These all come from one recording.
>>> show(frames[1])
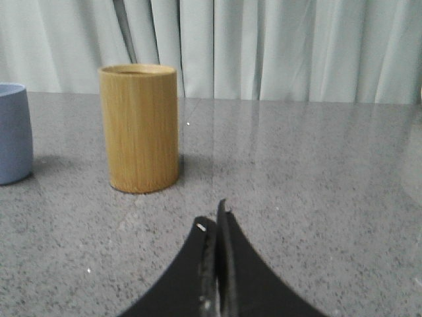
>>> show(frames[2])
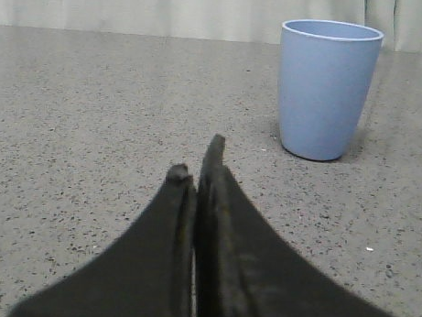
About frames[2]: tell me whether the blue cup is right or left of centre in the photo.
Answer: right
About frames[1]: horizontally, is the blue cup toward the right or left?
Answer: left
